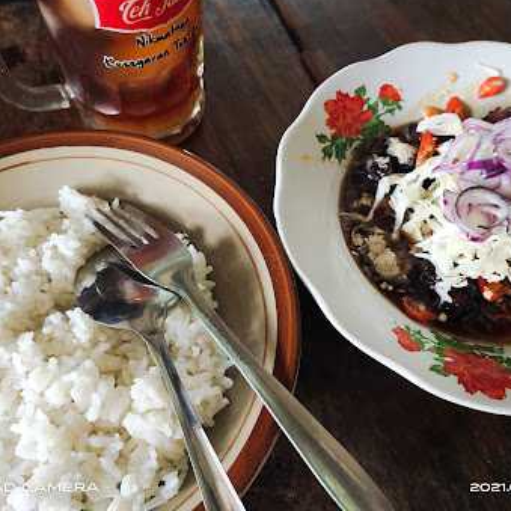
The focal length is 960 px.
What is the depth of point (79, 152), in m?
0.521
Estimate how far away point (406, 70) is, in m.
0.565
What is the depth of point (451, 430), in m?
0.484
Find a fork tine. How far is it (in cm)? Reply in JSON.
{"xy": [112, 231], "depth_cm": 49.8}
